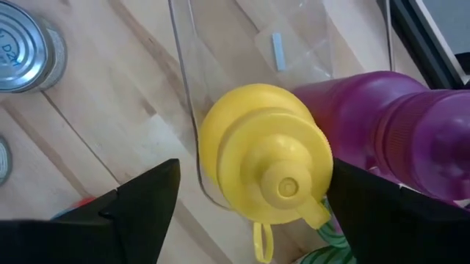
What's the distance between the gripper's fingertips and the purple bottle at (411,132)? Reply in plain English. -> The fingertips are 0.070 m from the purple bottle at (411,132).
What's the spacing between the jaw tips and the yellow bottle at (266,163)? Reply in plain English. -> 0.025 m away.
